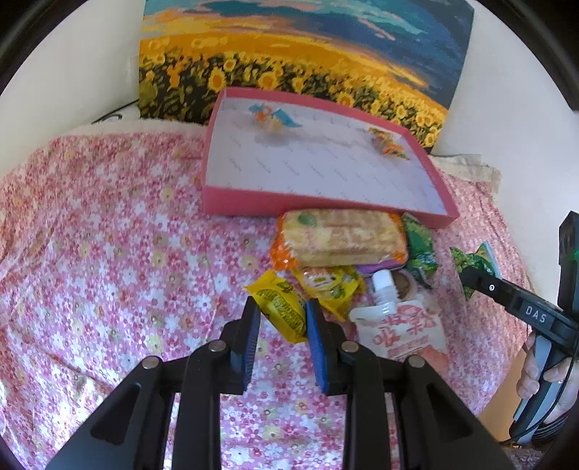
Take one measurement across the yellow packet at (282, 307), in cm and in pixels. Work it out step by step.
True size ≈ 2.2 cm
Endpoints: (268, 320), (300, 294)
Size in pixels = √((300 − 268)² + (320 − 294)²) = 41 px
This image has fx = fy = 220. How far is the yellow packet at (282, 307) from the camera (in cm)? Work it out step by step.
Depth = focal length × true size / size in pixels = 220 × 2.2 / 41 = 11.8 cm
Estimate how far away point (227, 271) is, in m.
0.151
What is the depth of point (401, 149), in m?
0.247
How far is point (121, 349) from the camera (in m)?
0.107
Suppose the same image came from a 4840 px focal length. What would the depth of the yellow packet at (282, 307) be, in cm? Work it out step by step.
Depth = focal length × true size / size in pixels = 4840 × 2.2 / 41 = 259.7 cm
